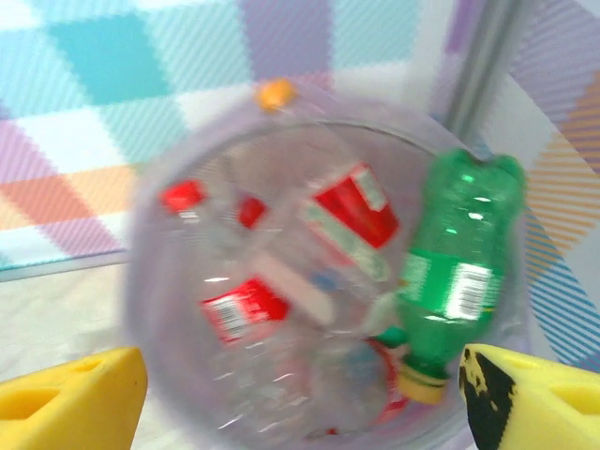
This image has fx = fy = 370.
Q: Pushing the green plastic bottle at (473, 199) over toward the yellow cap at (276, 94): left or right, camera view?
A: left
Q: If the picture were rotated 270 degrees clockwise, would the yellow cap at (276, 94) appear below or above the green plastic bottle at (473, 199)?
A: below
